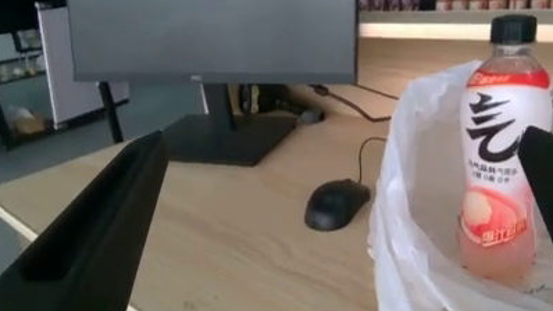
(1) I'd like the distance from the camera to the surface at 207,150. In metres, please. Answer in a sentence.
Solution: The z-distance from the camera to the surface at 207,150 is 0.710 m.
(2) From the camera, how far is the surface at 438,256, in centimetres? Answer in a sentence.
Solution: The surface at 438,256 has a depth from the camera of 34.0 cm.
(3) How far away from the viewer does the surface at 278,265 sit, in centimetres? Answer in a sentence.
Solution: The distance from the camera to the surface at 278,265 is 43.8 cm.
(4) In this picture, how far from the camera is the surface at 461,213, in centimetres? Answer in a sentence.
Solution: Measured from the camera, the surface at 461,213 is 37.9 cm away.
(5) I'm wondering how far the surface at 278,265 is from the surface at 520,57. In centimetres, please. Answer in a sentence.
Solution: The direct distance between the surface at 520,57 and the surface at 278,265 works out to 27.5 cm.
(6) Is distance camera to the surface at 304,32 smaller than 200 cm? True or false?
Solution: True
